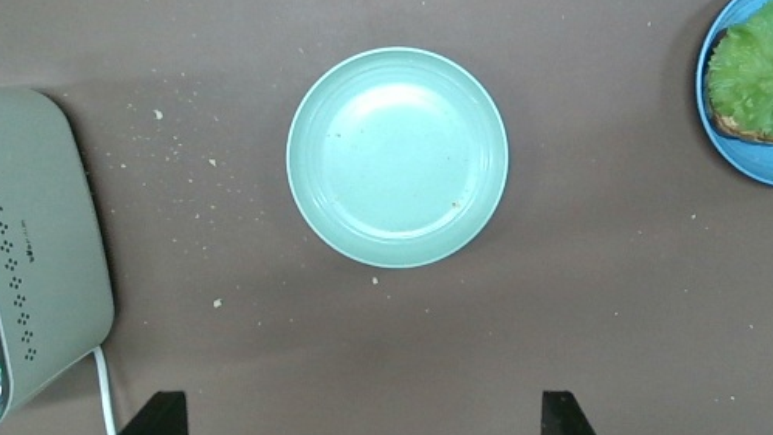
To push the toaster at <8, 302> out of the shot without it ever being centred, should the camera turn left or right?
Answer:
right
Turning the camera which way, right or left, would succeed in moving the toaster at <8, 302> toward the centre of the frame?
Answer:
left
